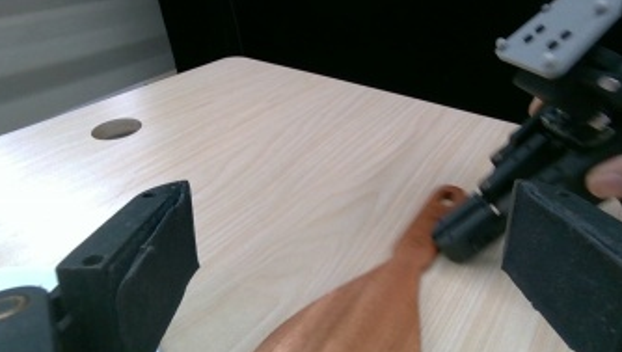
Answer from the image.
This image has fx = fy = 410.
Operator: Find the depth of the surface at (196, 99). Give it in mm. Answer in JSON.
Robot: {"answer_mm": 479}
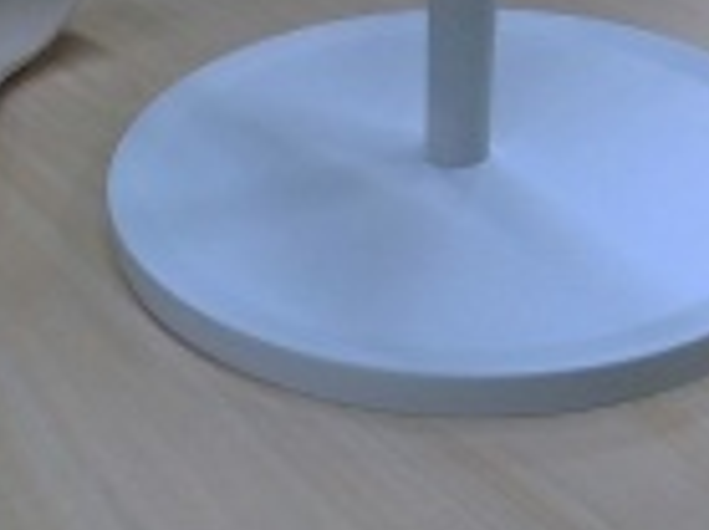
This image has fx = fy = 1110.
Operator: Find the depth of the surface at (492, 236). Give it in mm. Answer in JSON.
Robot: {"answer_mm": 300}
